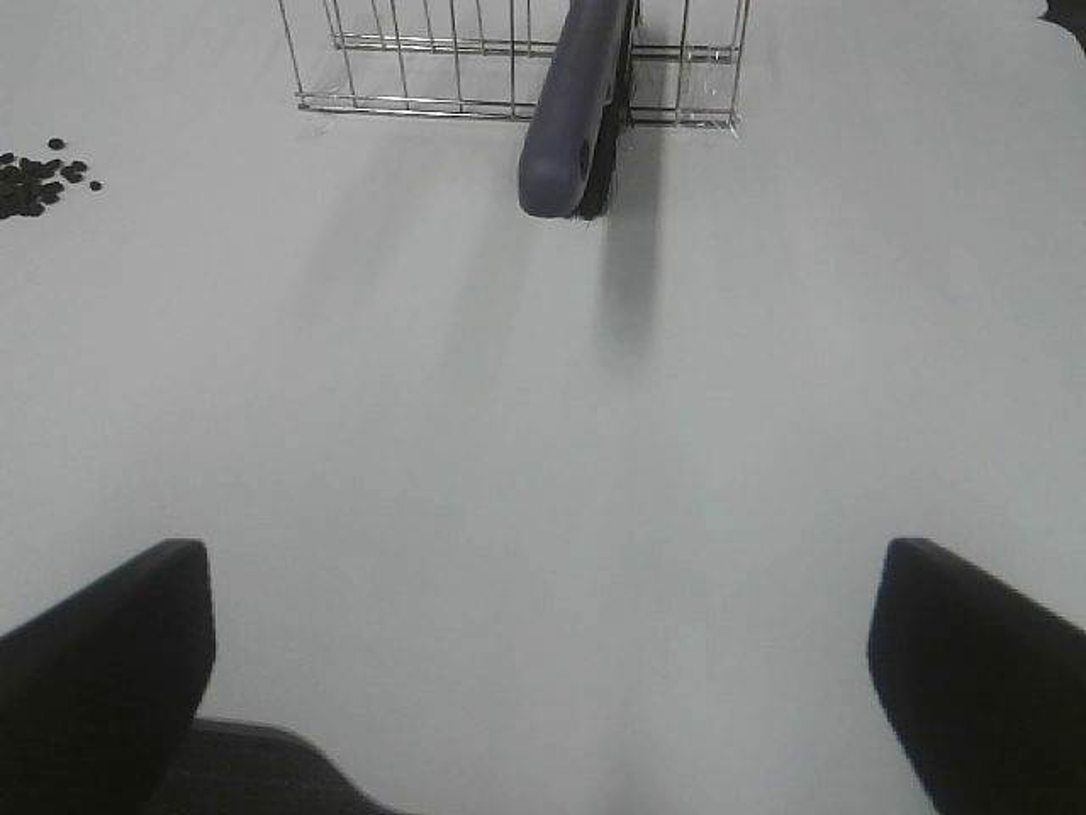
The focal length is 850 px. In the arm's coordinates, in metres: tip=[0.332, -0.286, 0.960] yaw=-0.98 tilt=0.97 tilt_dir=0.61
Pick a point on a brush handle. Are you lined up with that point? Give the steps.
Brush handle: at (569, 102)
Spot straight below the gripper: below the image
Offset right in the image ≈ 0.012 m
Offset up in the image ≈ 0.252 m
Image right, in the arm's axes = (cos(yaw), sin(yaw)) = (cos(-0.98), sin(-0.98)) = (0.557, -0.830)
Image up, in the arm's axes = (-sin(yaw), cos(yaw)) = (0.830, 0.557)
Move = offset right * image right + offset up * image up = 0.012 * (0.557, -0.830) + 0.252 * (0.830, 0.557) = (0.216, 0.130) m
Goal = tip + move = (0.332, -0.286) + (0.216, 0.130) = (0.548, -0.156) m
Distance to move = sqrt(0.216^2 + 0.130^2) = 0.252 m
Lined up (within 0.02 m)? 0.252 >= 0.02, so no
